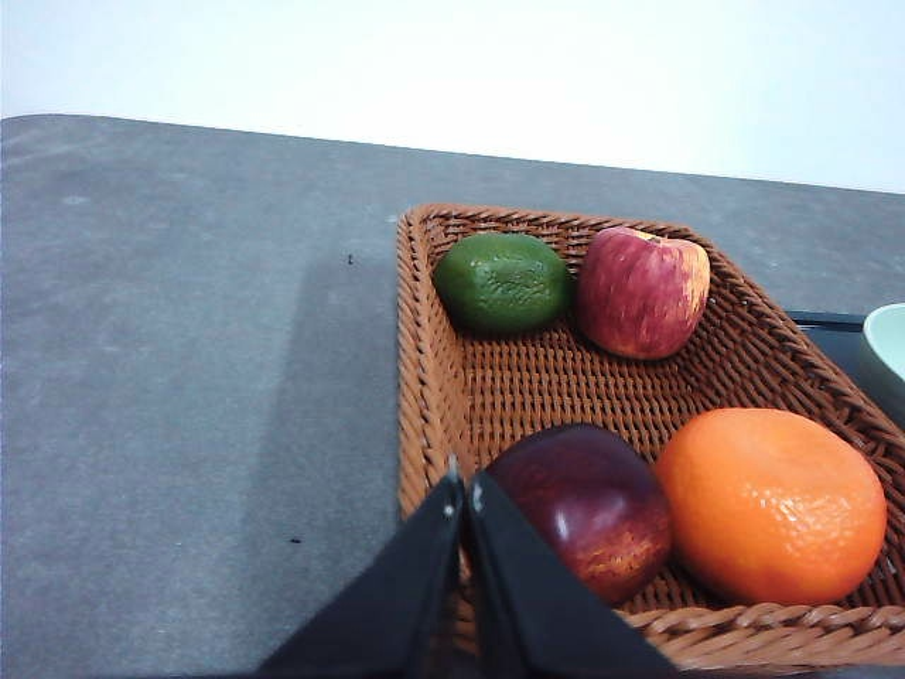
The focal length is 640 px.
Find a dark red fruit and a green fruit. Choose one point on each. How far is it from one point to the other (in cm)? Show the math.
Dark red fruit: pixel (591, 507), depth ≈ 19.7 cm
Green fruit: pixel (502, 280), depth ≈ 34.8 cm
Gap across the image ≈ 8.5 cm
Depth gap = 34.8 − 19.7 = 15.1 cm
Distance = √(gap across the image² + depth gap²) = √(8.5² + 15.1²) = 17.3 cm
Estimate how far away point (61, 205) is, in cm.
48.3
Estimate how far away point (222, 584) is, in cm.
23.7
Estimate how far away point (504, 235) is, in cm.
36.6
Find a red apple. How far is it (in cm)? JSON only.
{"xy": [642, 292], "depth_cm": 33.6}
